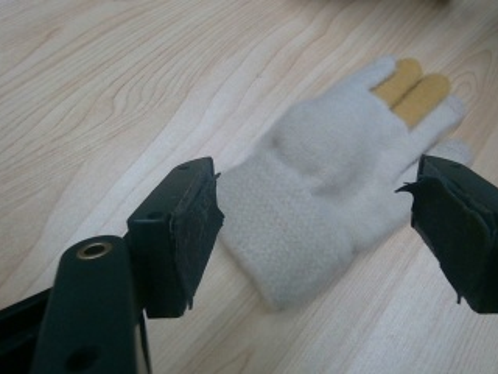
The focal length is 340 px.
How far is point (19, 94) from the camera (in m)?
0.199
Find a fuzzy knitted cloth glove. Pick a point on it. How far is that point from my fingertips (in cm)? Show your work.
Where the fingertips would meet: pixel (309, 172), depth ≈ 10.8 cm
Fuzzy knitted cloth glove: pixel (312, 204), depth ≈ 17.8 cm
Forward = object depth − fingertip depth = 17.8 − 10.8 = 7.0 cm
Right of the fingertips ≈ 0.5 cm
Down from the fingertips ≈ 1.4 cm
Straight-line distance = √(forward² + right² + down²) = √(7.0² + 0.5² + 1.4²) = 7.2 cm
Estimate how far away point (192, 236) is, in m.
0.083
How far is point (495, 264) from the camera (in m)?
0.074
